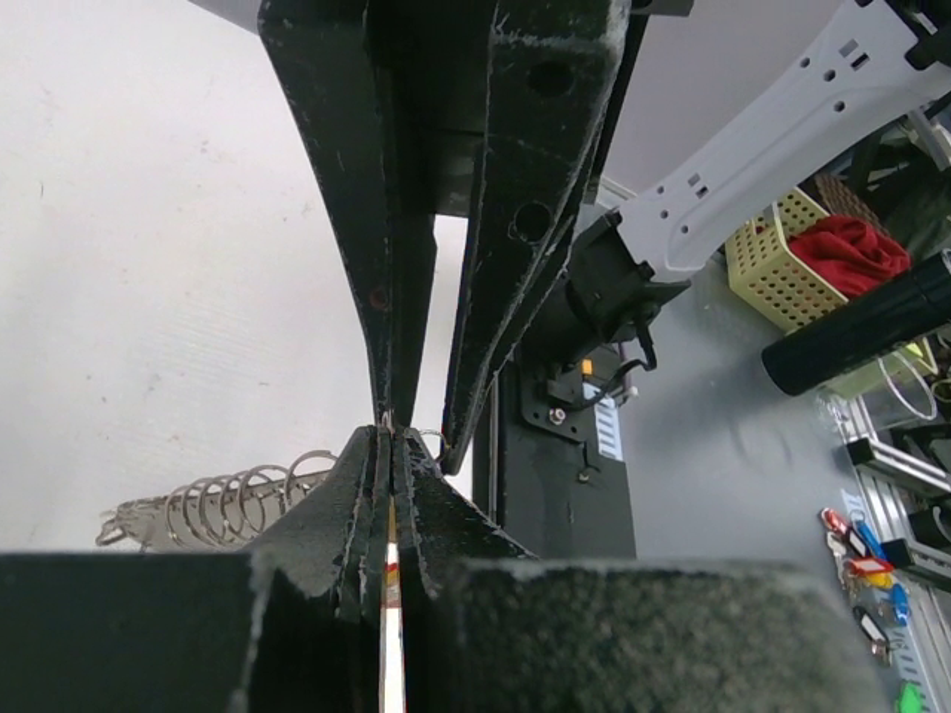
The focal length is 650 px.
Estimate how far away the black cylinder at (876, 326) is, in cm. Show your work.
Real span ~ 6.8 cm
Edge pixels: (862, 296), (889, 353)
Span in the image = sqrt((889 - 862)**2 + (353 - 296)**2) = 63 px
Distance from the camera = focal length * real span / span in the image = 650 * 6.8 / 63 = 70.2 cm
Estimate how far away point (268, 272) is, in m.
0.490
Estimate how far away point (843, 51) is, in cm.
35.1
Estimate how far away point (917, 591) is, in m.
0.716
